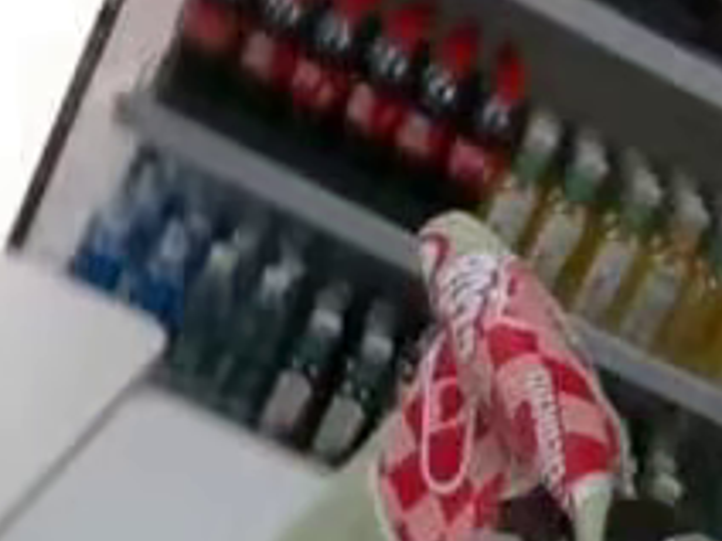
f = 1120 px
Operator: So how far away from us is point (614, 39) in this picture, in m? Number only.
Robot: 1.26
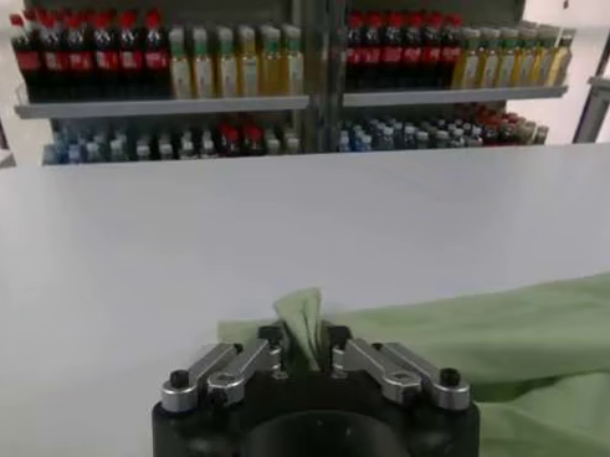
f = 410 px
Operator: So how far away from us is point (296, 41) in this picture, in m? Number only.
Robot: 1.25
